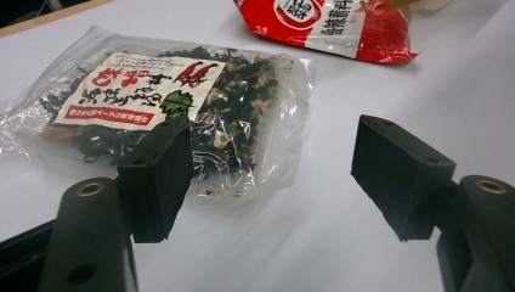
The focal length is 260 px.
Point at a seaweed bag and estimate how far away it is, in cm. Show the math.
Position in the image: (124, 82)
Edge pixels: (28, 92), (303, 132)
Size in pixels = sqrt((303 - 28)**2 + (132 - 92)**2) = 278 px
Actual size ~ 25.2 cm
Depth = focal length * actual size / size in pixels = 260 * 25.2 / 278 = 23.6 cm
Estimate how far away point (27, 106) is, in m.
0.222
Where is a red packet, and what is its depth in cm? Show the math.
Position in the image: (352, 28)
Edge pixels: (255, 31), (407, 31)
Size in pixels = 407 - 255 = 152 px
Actual size ~ 17.3 cm
Depth = focal length * actual size / size in pixels = 260 * 17.3 / 152 = 29.6 cm
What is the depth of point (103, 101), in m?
0.218
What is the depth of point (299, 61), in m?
0.277
